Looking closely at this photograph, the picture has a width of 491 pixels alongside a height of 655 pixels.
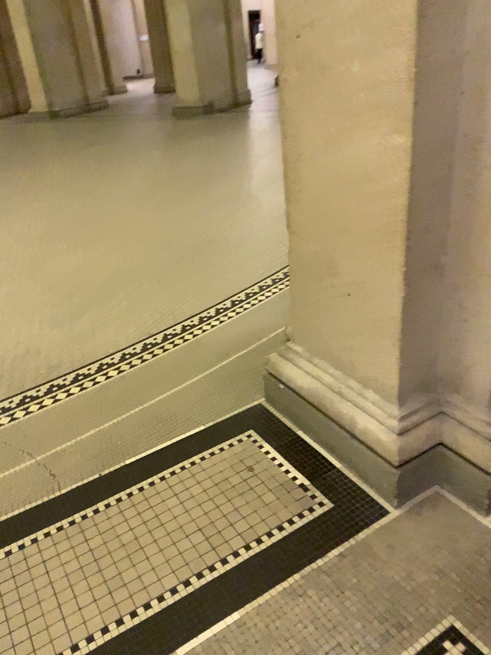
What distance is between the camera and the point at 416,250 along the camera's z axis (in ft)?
4.82

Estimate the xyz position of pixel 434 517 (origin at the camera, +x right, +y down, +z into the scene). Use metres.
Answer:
(0.57, 0.59, 1.63)

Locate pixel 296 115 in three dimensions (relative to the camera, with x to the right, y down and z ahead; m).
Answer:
(0.16, -0.61, 1.62)

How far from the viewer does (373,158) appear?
1.42 meters

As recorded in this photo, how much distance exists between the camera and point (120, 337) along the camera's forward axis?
2863 mm

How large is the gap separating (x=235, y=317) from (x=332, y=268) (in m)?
1.28

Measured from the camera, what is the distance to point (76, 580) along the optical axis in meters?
1.55

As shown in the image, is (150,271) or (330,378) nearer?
(330,378)

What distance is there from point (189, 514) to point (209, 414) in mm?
524

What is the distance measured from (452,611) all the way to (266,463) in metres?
0.74

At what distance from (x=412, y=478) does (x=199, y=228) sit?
10.4 feet

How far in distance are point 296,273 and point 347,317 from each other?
0.26 metres

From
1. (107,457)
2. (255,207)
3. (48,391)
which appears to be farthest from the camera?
(255,207)

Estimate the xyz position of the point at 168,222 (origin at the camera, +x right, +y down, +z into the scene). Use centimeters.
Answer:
(-65, -84, 465)

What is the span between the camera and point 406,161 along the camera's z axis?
4.38 ft

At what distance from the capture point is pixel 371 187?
1.47 m

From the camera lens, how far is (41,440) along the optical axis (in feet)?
7.02

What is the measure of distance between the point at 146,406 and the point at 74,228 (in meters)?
2.99

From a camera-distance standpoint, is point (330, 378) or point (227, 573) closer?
point (227, 573)

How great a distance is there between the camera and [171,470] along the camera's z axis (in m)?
1.92

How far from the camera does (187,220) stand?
468 cm

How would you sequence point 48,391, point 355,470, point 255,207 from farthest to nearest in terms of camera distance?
point 255,207 → point 48,391 → point 355,470

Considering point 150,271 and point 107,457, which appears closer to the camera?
point 107,457
